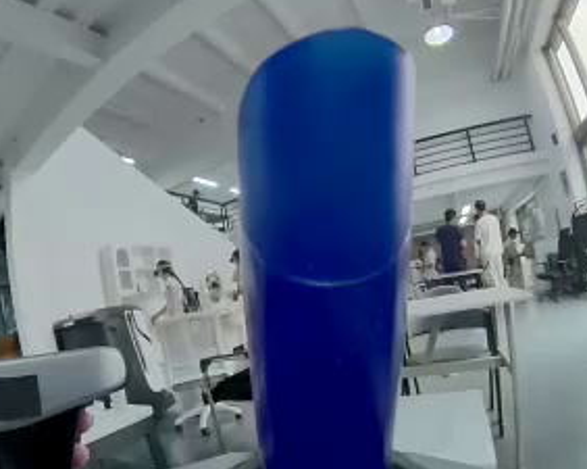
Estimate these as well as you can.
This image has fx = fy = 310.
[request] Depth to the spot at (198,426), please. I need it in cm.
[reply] 211.8 cm.
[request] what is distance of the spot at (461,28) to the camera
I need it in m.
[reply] 4.933 m.
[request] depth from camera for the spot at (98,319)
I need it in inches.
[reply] 87.2 in.
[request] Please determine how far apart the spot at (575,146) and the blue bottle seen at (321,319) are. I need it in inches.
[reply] 238.5 in.
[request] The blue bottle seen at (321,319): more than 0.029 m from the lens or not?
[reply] Yes.
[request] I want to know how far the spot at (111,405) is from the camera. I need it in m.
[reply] 1.400 m.
